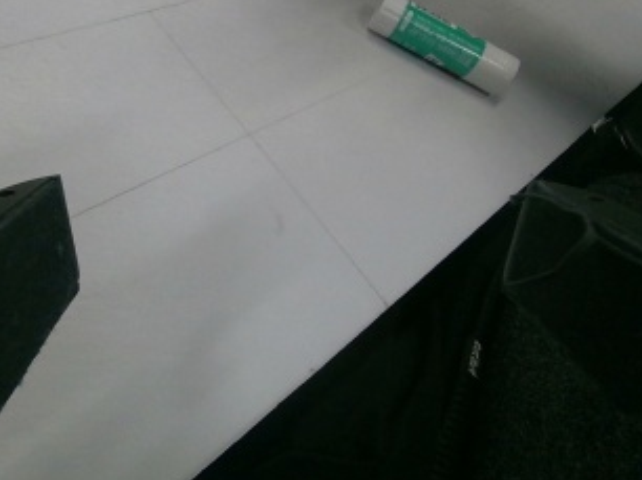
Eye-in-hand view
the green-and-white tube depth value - 11.0 inches.
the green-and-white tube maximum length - 3.7 inches.
